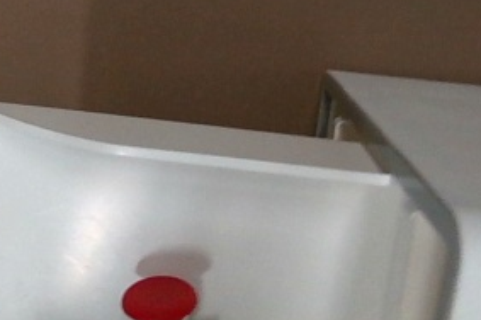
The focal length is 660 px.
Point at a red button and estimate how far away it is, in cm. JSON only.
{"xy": [160, 300], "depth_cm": 32.7}
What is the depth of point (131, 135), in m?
0.291
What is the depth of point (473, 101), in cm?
40.3
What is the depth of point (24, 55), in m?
0.478
